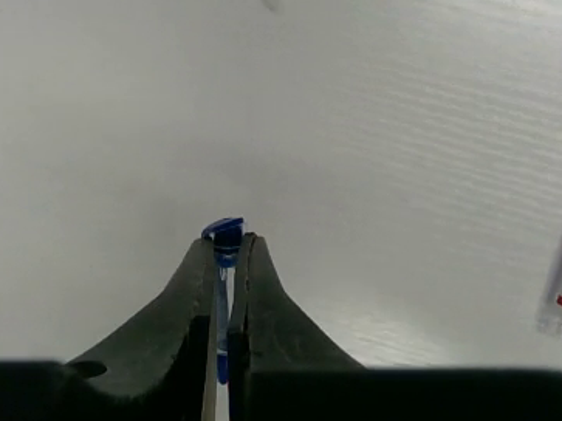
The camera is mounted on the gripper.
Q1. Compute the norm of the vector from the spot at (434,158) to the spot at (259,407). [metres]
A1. The distance is about 0.182 m.

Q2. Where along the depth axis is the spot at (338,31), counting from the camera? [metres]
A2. I'd estimate 0.201 m.

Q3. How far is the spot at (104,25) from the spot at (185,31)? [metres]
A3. 0.029 m or so.

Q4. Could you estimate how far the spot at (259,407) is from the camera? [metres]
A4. The spot at (259,407) sits about 0.033 m away.

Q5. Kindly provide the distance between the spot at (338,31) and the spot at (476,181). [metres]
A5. roughly 0.068 m

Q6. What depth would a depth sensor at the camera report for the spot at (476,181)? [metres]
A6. The depth is 0.206 m.

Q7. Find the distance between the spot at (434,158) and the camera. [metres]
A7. Depth: 0.206 m.

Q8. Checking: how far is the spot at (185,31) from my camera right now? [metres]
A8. Around 0.206 m.

